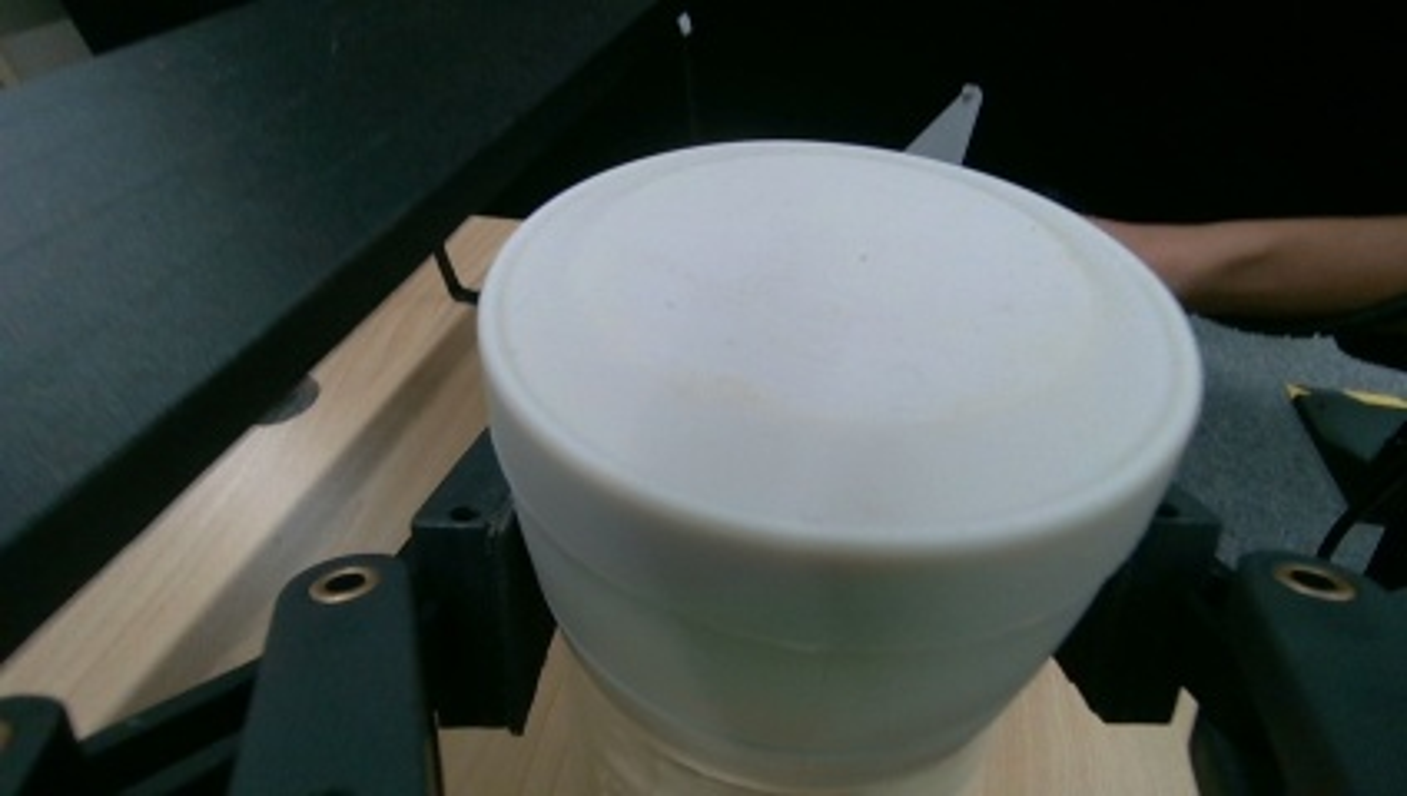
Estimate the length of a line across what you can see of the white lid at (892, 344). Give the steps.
Real span ≈ 6.3 cm
Edge pixels: (482, 344), (1192, 344)
Span in pixels = 1192 - 482 = 710 px
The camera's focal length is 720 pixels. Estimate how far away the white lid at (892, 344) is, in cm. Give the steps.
Depth = focal length * real span / span in pixels = 720 * 6.3 / 710 = 6.4 cm
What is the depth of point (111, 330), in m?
0.143
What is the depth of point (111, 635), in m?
0.343
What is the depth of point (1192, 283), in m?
0.387
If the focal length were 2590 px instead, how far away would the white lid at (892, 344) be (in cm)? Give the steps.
Depth = focal length * real span / span in pixels = 2590 * 6.3 / 710 = 23.0 cm
